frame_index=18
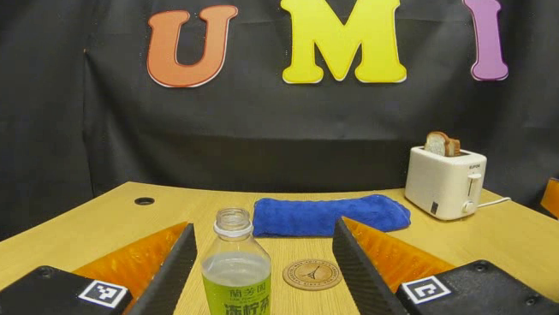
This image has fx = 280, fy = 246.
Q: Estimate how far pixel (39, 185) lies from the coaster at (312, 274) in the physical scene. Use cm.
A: 79.4 cm
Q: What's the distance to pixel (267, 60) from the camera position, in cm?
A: 65.7 cm
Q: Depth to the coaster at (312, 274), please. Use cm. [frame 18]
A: 36.0 cm
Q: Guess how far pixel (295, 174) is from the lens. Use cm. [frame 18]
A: 71.4 cm
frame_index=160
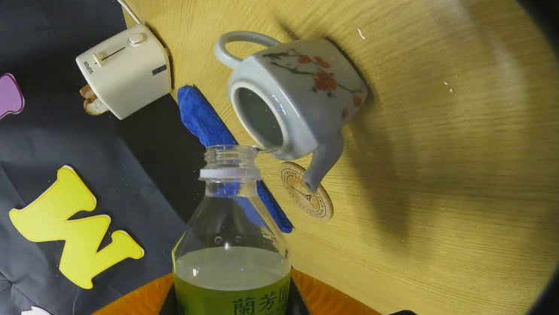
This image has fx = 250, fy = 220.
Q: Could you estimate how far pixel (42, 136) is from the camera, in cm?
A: 36.3 cm
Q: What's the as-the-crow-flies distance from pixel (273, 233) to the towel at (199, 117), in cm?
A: 35.6 cm
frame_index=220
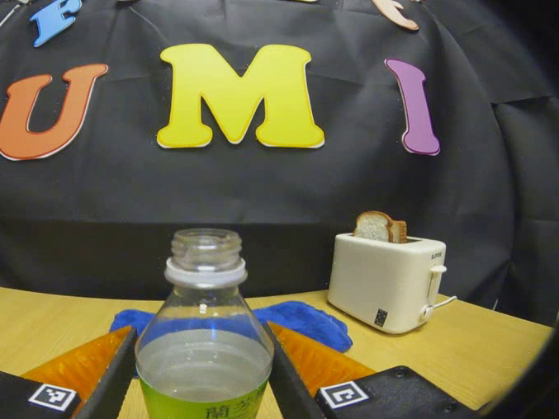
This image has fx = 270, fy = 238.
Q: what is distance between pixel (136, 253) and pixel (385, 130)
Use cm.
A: 59.5 cm
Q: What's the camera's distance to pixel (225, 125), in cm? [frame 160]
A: 37.9 cm
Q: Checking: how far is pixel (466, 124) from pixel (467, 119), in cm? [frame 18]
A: 1.6 cm
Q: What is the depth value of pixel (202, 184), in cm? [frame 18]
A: 75.9 cm
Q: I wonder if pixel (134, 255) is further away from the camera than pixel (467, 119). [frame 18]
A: No
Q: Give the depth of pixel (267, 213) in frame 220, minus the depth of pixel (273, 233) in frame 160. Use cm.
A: 36.7 cm
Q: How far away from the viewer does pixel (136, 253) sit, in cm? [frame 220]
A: 40.1 cm
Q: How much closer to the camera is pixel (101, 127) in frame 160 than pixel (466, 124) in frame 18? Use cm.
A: 19.3 cm
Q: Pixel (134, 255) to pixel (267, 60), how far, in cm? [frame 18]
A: 64.3 cm
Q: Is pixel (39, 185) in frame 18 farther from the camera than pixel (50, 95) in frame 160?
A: Yes
